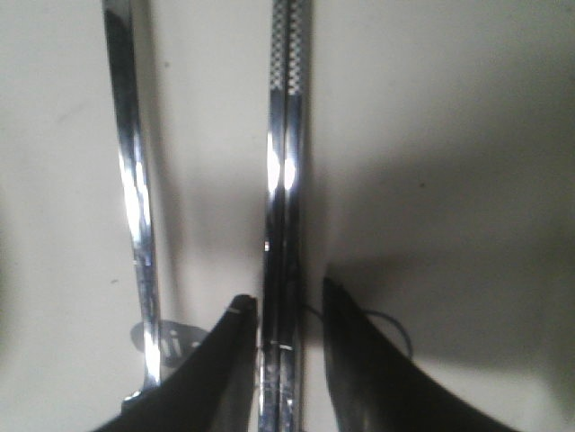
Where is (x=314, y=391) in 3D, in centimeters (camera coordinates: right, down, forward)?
(0.9, 5.8, 13.9)

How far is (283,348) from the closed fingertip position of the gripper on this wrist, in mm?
20

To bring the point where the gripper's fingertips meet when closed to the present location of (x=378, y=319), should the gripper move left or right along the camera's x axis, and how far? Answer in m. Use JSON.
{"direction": "right", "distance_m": 0.023}

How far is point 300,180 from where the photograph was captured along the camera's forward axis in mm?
116

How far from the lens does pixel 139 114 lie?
0.394ft

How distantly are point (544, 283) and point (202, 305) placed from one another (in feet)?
0.311

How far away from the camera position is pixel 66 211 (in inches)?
5.43

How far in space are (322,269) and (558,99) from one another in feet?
0.228

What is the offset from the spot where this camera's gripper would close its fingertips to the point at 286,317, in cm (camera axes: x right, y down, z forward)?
(-0.3, 0.0, 1.2)

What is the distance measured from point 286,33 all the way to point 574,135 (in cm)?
6.9

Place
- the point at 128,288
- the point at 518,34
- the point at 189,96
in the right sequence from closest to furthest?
the point at 518,34
the point at 189,96
the point at 128,288

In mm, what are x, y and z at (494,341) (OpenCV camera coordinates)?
(56, 36, 119)

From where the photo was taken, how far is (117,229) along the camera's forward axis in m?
0.136

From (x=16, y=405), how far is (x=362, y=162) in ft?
0.547

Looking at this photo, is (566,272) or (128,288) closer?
(566,272)

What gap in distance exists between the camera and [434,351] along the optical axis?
0.124 m

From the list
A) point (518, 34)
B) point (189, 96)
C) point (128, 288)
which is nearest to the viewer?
point (518, 34)

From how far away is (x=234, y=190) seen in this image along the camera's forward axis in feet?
0.401

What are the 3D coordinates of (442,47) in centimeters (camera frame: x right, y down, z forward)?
(3.5, -3.5, 9.9)

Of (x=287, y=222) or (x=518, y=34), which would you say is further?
(x=287, y=222)

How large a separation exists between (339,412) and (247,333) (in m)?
0.044

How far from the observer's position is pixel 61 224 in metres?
0.140

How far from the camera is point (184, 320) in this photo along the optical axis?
0.464ft

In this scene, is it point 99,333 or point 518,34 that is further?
point 99,333

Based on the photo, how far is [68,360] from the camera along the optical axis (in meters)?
0.160

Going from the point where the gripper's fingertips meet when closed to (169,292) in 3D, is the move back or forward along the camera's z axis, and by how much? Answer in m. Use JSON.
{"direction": "forward", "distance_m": 0.023}

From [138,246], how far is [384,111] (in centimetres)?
8.2
